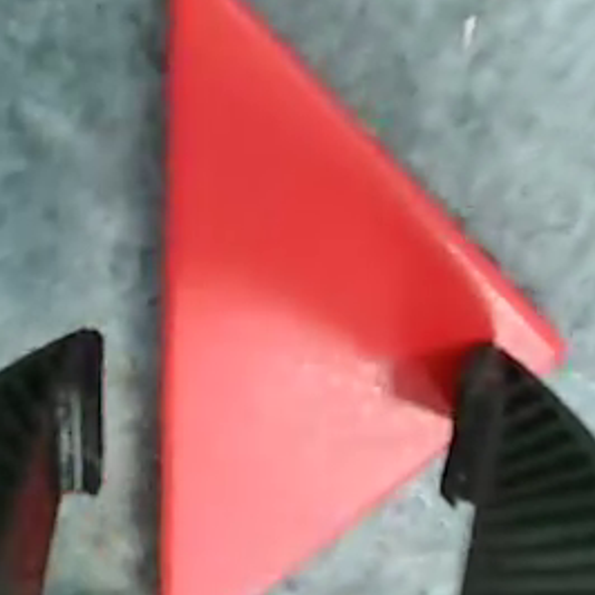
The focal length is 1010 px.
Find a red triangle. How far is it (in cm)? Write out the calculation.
Pixel: (325, 294)
Opposite edges: (166, 303), (528, 306)
Size in the image = sqrt((528 - 166)^2 + (306 - 303)^2) = 362 px
Physical size ≈ 4.3 cm
Depth = focal length * physical size / size in the image = 1010 * 4.3 / 362 = 12.0 cm
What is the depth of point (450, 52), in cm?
11.5
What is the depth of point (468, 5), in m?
0.113
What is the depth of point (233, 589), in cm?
13.2
